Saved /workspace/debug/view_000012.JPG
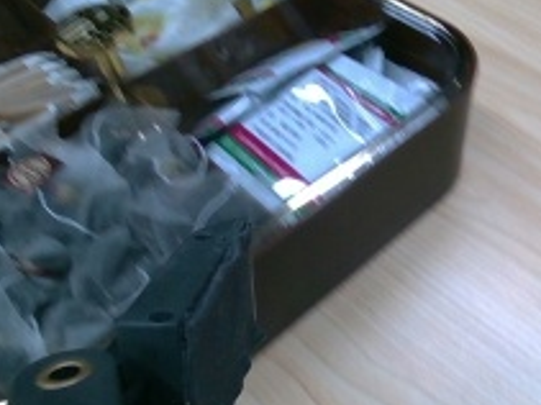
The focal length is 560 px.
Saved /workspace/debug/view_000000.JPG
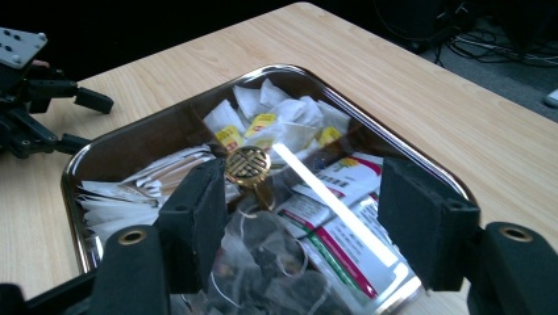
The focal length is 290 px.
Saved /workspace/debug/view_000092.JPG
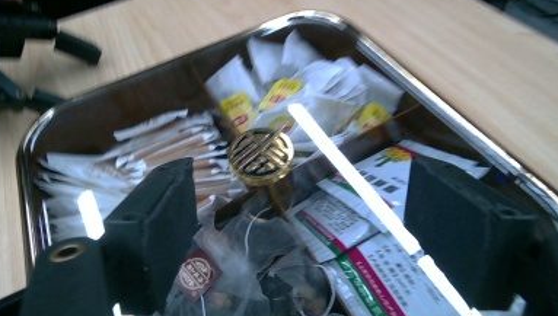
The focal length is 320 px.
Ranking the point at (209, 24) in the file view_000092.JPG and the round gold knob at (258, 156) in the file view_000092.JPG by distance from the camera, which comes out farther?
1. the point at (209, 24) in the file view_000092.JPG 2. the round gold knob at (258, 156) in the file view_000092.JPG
1.
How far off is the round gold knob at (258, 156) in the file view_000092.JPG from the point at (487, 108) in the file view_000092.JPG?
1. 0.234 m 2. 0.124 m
1.
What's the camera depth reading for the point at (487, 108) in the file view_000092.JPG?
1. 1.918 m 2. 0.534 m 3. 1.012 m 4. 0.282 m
4.
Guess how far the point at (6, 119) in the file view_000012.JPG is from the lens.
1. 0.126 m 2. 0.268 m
2.
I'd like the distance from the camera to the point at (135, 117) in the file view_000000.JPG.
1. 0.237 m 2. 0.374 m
2.
